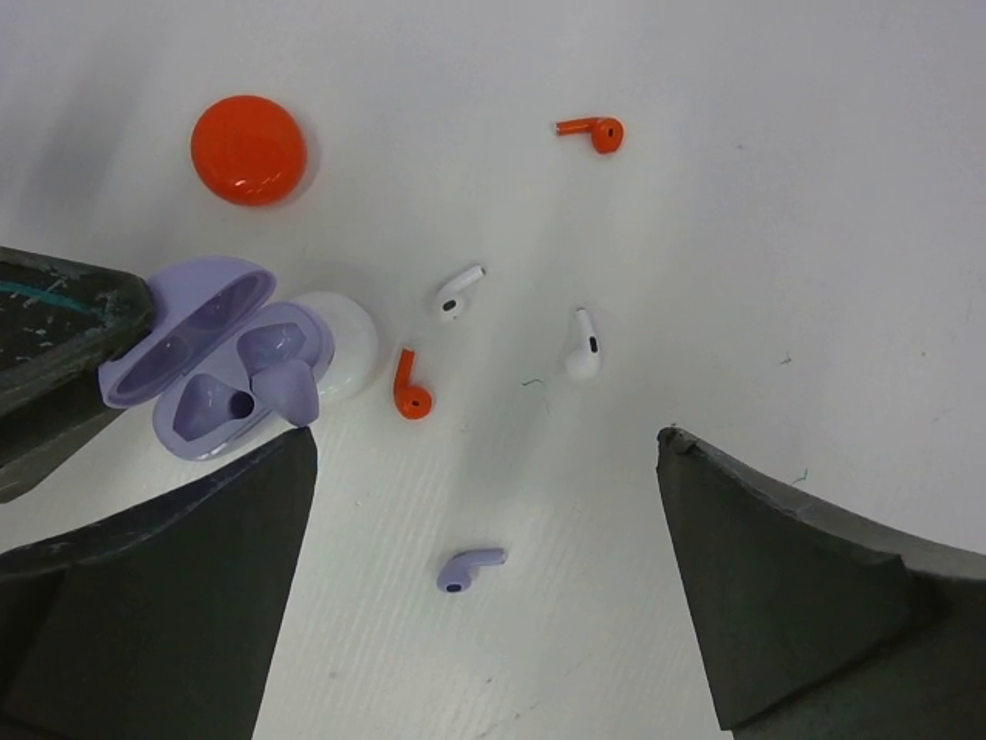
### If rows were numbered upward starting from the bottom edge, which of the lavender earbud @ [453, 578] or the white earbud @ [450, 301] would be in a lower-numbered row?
the lavender earbud

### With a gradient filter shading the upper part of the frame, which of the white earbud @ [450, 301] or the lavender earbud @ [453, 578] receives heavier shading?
the white earbud

